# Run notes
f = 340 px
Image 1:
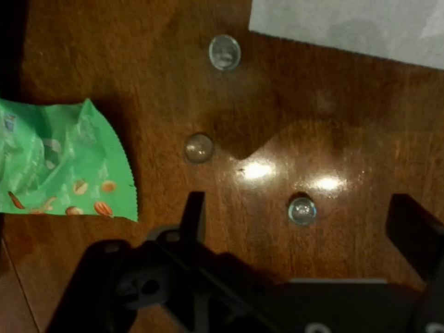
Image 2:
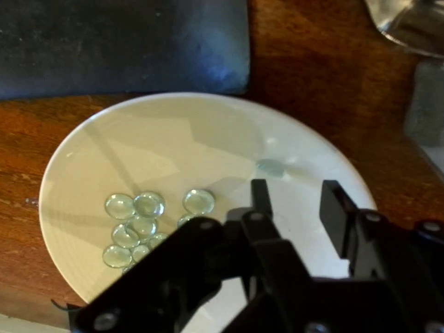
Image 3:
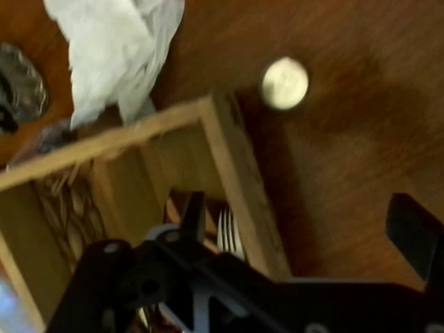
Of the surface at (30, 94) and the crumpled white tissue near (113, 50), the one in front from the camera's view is the crumpled white tissue near (113, 50).
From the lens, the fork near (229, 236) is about 319 millimeters away.
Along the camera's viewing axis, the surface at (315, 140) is 314 millimeters out.
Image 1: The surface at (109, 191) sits 225 millimeters from the camera.
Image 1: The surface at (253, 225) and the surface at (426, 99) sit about 131 millimeters from each other.
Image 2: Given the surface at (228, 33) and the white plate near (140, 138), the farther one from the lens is the white plate near (140, 138).
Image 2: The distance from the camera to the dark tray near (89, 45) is 179 millimeters.
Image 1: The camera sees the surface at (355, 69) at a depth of 193 millimeters.
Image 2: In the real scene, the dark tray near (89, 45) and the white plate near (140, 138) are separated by 55 millimeters, point to point.
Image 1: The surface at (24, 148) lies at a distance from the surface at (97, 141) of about 39 millimeters.
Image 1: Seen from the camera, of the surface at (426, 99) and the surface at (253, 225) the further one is the surface at (253, 225).
